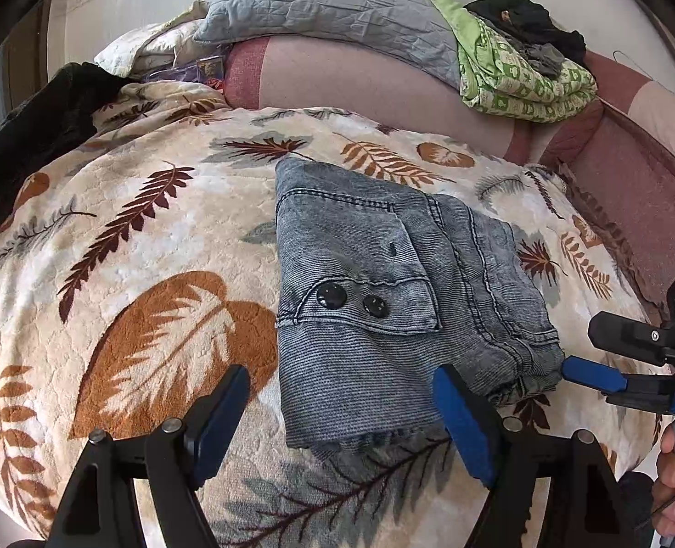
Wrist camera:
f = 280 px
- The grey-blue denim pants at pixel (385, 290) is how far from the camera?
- 151 millimetres or so.
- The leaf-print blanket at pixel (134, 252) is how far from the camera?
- 193 millimetres or so.
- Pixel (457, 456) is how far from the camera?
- 133 millimetres or so.
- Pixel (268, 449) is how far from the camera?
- 123 millimetres or so.
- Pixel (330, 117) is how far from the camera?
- 481 millimetres or so.
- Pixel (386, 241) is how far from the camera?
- 184 millimetres or so.
